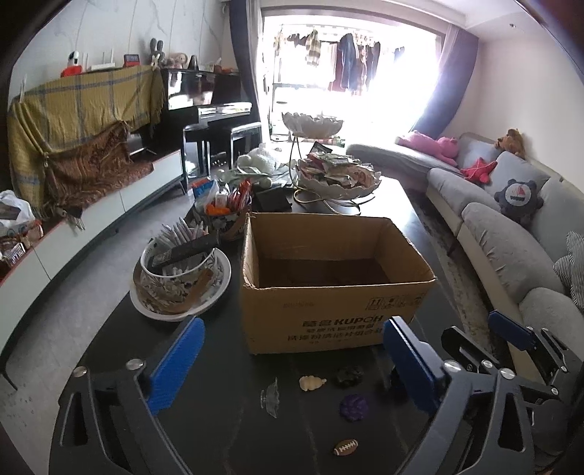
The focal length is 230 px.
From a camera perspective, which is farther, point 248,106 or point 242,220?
point 248,106

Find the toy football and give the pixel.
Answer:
[345,446]

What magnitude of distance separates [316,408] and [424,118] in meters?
3.10

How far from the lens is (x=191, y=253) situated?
0.37 meters

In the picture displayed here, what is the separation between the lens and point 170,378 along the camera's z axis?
0.07m

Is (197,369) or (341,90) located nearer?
(197,369)

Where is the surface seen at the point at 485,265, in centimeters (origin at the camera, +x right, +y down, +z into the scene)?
(96.6, 5.6, 81.6)

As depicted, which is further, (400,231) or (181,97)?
(181,97)

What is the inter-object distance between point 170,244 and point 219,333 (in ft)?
0.67

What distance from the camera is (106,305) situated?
789 mm

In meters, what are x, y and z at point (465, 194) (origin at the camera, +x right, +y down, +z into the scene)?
(1.086, -0.374, 1.070)

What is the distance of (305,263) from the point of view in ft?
1.19

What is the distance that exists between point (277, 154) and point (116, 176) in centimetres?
107.9

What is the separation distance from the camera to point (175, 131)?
1.40 m

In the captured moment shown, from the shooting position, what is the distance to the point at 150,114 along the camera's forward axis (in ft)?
4.05

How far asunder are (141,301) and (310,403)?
0.34 meters

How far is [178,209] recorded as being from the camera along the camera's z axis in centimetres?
151.7

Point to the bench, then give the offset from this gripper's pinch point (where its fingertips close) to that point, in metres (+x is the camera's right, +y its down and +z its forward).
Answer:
(226, 430), offset (-0.083, 0.191, 0.083)

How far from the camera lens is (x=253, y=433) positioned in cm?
21.6

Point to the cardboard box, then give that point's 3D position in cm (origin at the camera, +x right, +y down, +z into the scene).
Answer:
(328, 292), at (3.7, 3.9, 22.6)
